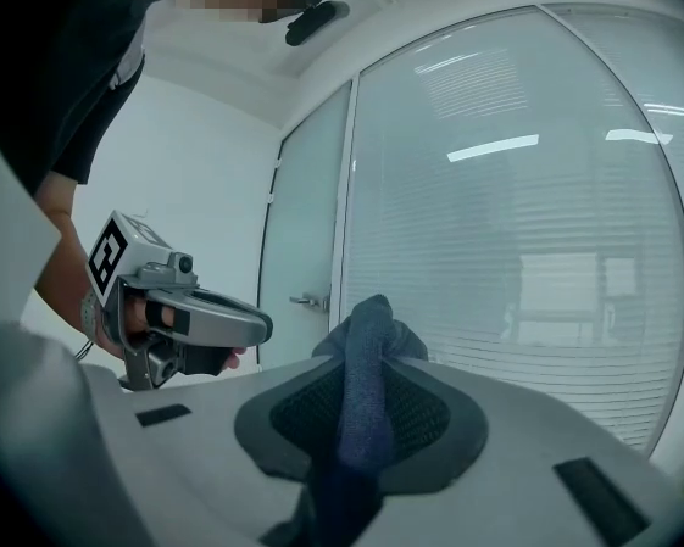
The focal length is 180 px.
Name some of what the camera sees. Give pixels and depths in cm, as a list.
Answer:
- cloth (366, 345): 9.6 cm

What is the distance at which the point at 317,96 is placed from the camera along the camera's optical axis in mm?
1081

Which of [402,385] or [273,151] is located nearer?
[402,385]

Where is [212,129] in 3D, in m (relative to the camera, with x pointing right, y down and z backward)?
(-1.063, -1.115, -1.086)

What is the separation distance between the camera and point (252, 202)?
54.48 inches

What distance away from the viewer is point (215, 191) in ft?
3.878

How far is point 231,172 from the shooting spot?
124.1 cm

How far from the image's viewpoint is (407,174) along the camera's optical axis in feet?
1.793

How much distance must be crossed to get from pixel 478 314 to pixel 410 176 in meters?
0.474

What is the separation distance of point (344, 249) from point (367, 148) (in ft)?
1.491

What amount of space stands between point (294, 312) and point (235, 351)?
83.5 centimetres

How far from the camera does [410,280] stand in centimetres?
52.4

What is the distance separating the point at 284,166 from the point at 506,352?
5.498ft

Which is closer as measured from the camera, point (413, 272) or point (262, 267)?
point (413, 272)

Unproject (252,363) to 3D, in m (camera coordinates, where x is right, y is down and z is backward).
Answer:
(-0.738, 0.740, -1.389)

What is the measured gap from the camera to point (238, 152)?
1257mm

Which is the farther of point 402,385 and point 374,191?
point 374,191

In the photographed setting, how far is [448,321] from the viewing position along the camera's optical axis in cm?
43.3
